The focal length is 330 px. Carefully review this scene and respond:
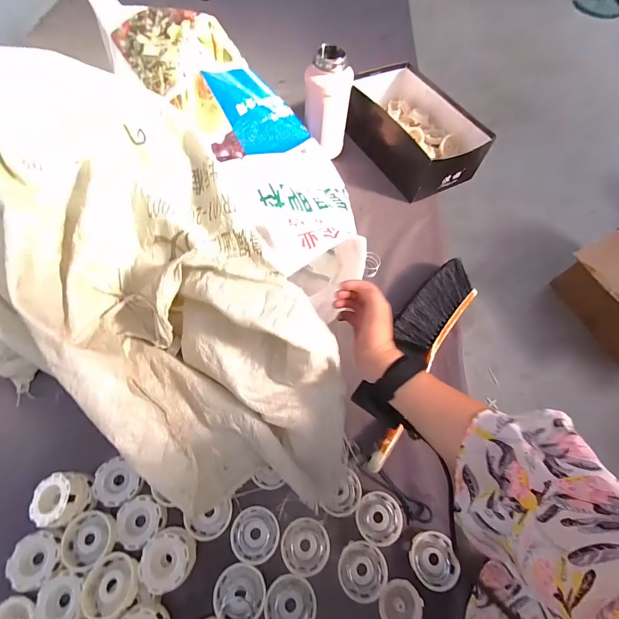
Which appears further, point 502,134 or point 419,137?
point 502,134

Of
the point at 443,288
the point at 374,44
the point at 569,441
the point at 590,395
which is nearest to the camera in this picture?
the point at 569,441

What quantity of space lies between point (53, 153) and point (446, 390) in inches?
23.00

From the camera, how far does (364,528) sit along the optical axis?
1.492 feet

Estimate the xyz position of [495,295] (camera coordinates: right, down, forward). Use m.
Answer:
(0.764, -0.059, 1.349)

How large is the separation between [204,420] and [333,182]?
489 mm

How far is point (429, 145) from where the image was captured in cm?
73.2

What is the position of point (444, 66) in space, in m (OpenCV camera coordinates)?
(0.735, -1.319, 1.789)

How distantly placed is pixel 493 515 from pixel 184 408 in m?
0.396

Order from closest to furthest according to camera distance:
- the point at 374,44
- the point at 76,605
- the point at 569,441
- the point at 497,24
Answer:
the point at 569,441
the point at 76,605
the point at 374,44
the point at 497,24

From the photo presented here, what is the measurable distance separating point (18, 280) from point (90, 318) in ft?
0.341

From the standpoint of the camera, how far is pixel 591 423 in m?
1.186

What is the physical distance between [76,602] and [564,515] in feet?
1.720

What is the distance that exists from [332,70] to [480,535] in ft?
2.453

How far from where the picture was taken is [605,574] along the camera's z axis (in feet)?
0.588

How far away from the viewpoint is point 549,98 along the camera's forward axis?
1446 millimetres

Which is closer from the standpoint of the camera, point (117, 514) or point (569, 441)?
point (569, 441)

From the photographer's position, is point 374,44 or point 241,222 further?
point 374,44

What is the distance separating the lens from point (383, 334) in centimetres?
40.3

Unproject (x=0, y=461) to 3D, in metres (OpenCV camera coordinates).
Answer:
(-0.520, 0.256, 0.555)

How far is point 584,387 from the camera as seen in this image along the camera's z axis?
46.63 inches

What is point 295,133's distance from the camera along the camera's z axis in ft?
2.098

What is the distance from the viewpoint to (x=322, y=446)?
0.446 metres
